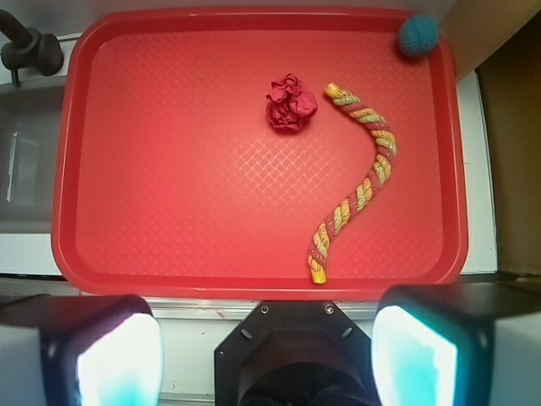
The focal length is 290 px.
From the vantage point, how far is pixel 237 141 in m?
0.29

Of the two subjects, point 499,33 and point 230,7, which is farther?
point 230,7

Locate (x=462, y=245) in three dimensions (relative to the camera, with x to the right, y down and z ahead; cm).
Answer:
(18.0, 3.9, 26.8)

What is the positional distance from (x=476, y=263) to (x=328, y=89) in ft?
0.75

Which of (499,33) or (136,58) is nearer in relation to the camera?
(499,33)

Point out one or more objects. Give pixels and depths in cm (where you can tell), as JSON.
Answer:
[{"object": "dark red frilly knot", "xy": [291, 103], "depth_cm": 26.1}, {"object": "red tray", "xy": [165, 212], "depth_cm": 28.0}, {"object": "blue ball", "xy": [418, 36], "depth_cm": 28.1}, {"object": "rope", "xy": [365, 194]}, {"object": "grey tap", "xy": [24, 47], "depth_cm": 26.3}, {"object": "sink", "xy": [17, 169], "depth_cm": 28.2}]

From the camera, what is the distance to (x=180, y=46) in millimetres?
300

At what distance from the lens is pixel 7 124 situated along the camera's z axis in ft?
0.94

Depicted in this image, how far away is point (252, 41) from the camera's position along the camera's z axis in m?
0.30

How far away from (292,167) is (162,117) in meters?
0.14

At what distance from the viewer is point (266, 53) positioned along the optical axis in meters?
0.30

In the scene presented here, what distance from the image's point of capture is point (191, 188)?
0.930 feet

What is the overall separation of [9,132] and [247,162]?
0.27 m

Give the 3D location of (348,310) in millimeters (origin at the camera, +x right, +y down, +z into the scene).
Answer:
(75, 103, 275)

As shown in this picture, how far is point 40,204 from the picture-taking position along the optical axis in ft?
0.92

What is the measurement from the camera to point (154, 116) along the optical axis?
0.29 meters

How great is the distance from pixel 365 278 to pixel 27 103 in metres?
0.41
